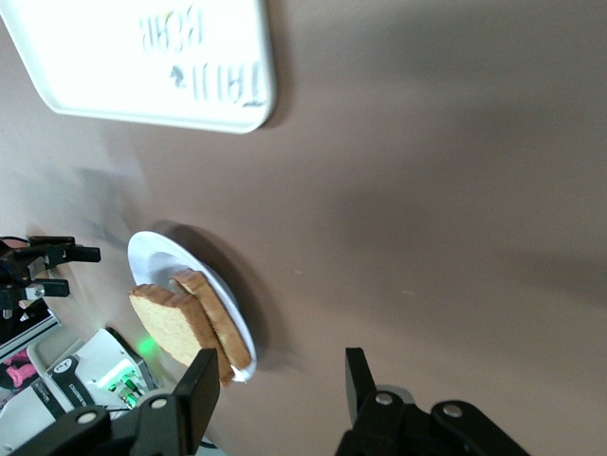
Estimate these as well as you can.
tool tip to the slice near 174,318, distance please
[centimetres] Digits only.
26.2
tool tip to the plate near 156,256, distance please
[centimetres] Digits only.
33.7
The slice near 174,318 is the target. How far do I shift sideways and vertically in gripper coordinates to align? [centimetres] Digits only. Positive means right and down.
[-12.7, 6.1]
